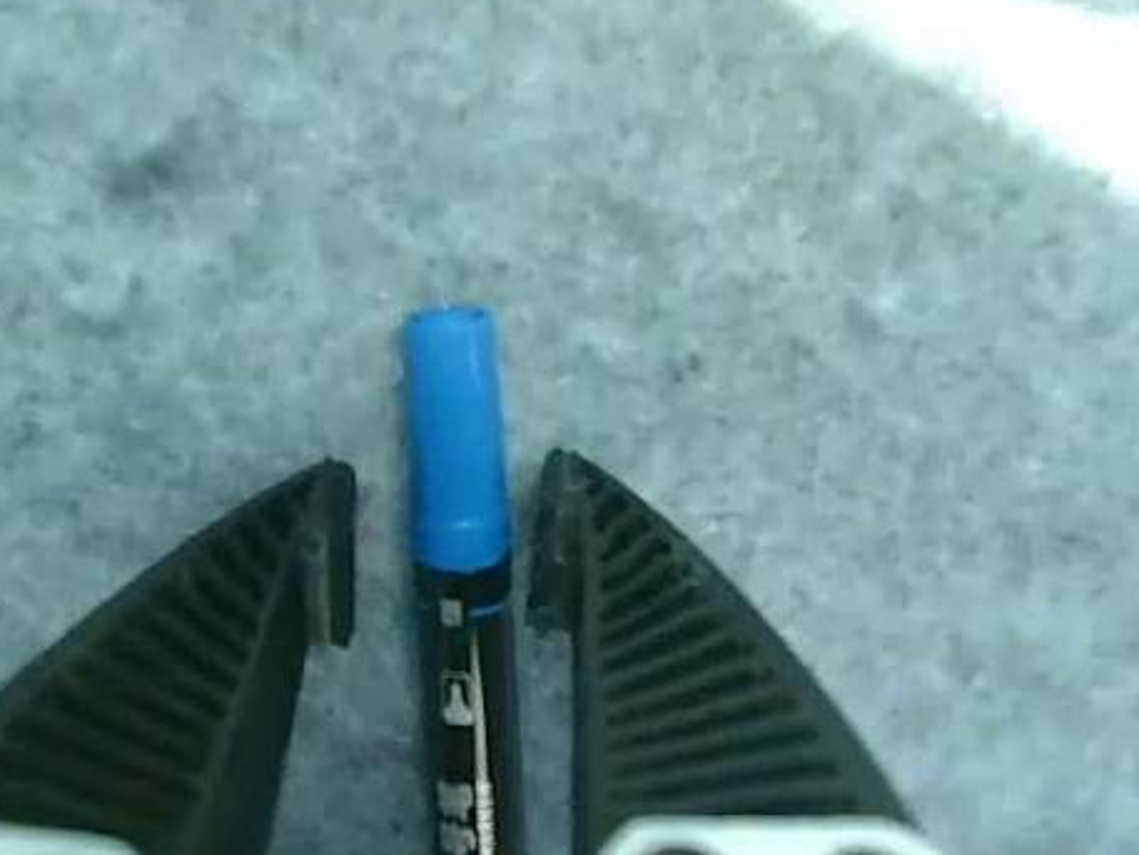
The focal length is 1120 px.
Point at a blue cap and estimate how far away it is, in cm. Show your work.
Pixel: (452, 439)
Edges: (449, 306), (463, 573)
Apparent size = √((463 − 449)² + (573 − 306)²) = 267 px
Actual size ≈ 2.7 cm
Depth = focal length × actual size / apparent size = 1120 × 2.7 / 267 = 11.3 cm
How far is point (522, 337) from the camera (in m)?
0.116
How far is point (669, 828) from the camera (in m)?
0.076
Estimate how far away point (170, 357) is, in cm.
11.6
